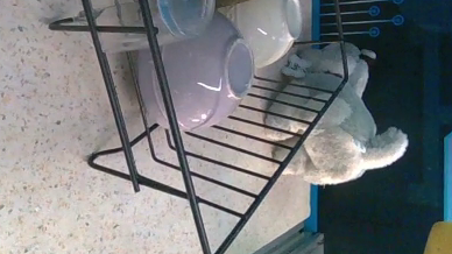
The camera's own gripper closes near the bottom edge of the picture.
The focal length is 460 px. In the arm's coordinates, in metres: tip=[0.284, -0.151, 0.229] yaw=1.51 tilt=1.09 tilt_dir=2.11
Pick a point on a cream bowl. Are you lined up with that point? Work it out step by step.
Cream bowl: pixel (268, 23)
Spot straight below the gripper: left of the picture
Error right in the picture ≈ 0.344 m
Error up in the picture ≈ 0.108 m
Picture right, in the arm's axes = (cos(yaw), sin(yaw)) = (cos(1.51), sin(1.51)) = (0.061, 0.998)
Picture up, in the arm's axes = (-sin(yaw), cos(yaw)) = (-0.998, 0.061)
Move = error right × picture right + error up × picture up = 0.344 × (0.061, 0.998) + 0.108 × (-0.998, 0.061) = (-0.087, 0.350) m
New position = tip + move = (0.284, -0.151) + (-0.087, 0.350) = (0.197, 0.199) m
Length of the move = √((-0.087)² + 0.350²) = 0.361 m
Lined up (within 0.02 m)? 0.361 ≥ 0.02, so no
